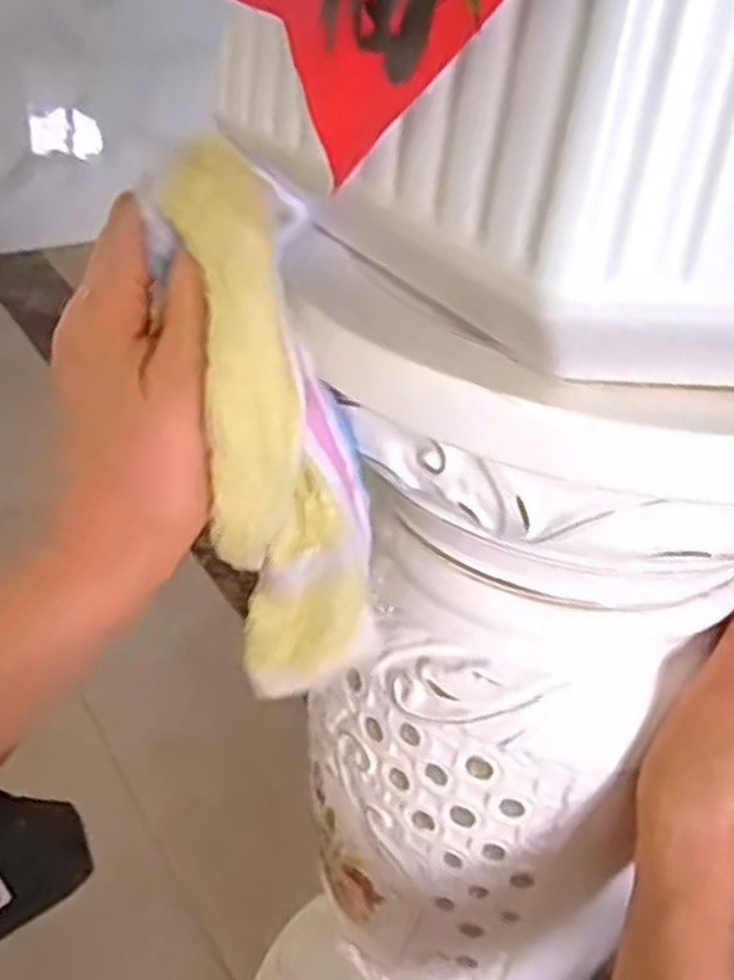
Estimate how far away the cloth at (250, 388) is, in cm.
31.3
